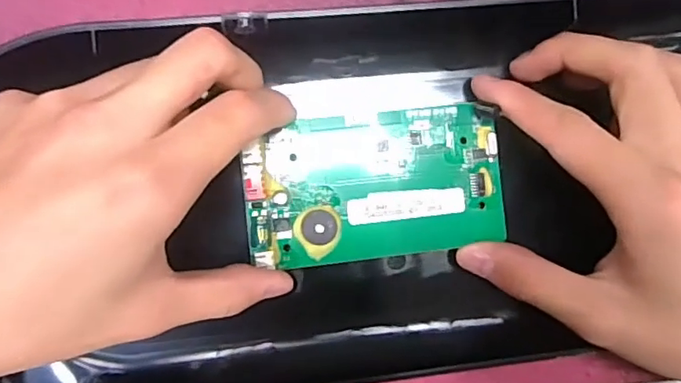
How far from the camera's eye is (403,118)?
236 mm

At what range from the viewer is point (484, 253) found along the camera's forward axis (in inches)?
9.13

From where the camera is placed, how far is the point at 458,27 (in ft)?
0.825

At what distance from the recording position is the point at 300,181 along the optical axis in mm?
230

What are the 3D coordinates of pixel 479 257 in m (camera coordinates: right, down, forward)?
(0.057, 0.027, 0.233)

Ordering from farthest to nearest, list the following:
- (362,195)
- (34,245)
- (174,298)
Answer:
(362,195) → (174,298) → (34,245)

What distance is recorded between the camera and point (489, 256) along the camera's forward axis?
0.231m

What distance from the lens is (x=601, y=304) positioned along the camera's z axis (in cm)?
21.3

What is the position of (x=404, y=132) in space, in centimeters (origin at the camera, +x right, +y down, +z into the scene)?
(2.7, -2.5, 23.5)

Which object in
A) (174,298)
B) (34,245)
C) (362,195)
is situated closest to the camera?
(34,245)

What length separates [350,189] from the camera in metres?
0.232

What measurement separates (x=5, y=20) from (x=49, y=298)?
0.421 feet

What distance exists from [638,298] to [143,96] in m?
0.184

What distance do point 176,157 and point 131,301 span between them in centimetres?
5.0

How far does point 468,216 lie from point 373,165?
46 mm

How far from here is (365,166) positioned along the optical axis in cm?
23.3

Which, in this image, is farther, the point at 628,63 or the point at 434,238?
the point at 434,238

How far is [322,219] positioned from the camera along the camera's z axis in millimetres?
226

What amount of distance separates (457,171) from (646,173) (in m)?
0.071

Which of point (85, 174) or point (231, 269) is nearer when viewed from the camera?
point (85, 174)

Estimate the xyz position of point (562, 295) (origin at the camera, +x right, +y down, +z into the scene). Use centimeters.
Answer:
(8.7, 4.0, 22.0)

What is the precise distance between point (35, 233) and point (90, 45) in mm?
70

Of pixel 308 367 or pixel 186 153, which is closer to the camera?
pixel 186 153
